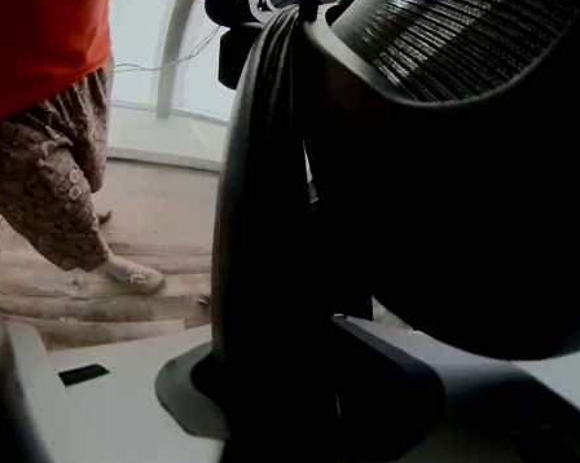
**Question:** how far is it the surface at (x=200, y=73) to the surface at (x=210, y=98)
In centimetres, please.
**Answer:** about 18.2cm

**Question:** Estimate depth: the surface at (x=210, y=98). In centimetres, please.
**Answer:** about 101.0cm

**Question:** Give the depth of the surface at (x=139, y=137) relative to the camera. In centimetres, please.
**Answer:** about 83.9cm

